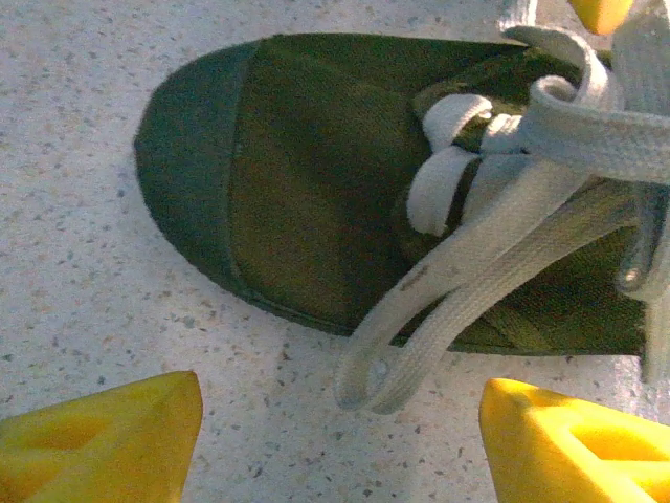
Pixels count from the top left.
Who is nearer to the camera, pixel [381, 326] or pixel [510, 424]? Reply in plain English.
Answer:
Looking at pixel [381, 326] and pixel [510, 424], the camera sits closer to pixel [510, 424].
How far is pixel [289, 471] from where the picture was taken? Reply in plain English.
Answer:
Seen from the camera, pixel [289, 471] lies at a depth of 13.8 centimetres.
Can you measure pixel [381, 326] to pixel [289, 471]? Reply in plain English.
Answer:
Between pixel [381, 326] and pixel [289, 471], the distance is 7.2 centimetres.
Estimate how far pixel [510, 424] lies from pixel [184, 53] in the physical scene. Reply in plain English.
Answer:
In the real scene, pixel [184, 53] and pixel [510, 424] are separated by 19.0 centimetres, point to point.
